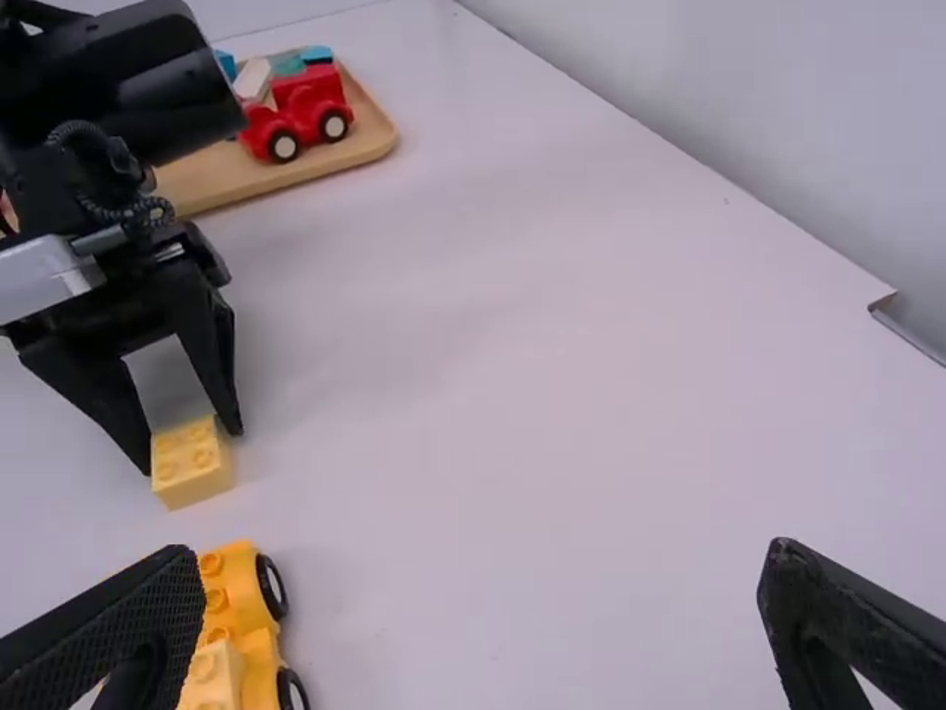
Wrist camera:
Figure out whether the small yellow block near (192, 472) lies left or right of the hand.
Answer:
left
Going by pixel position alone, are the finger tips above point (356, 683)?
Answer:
yes
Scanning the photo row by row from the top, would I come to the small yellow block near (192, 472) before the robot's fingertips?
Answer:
yes
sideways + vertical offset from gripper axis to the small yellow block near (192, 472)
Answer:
left by 5.3 in, then down by 3.7 in
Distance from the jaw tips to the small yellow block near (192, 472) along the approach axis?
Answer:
6.0 in
